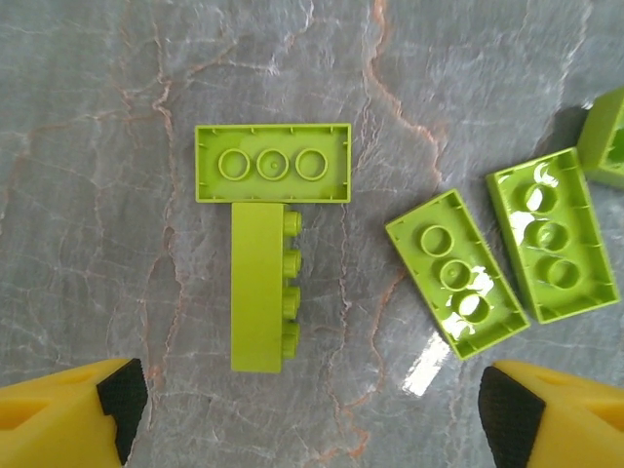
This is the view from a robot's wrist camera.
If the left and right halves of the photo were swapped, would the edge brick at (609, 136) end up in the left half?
Yes
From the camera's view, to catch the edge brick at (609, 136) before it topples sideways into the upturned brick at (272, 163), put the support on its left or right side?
Left
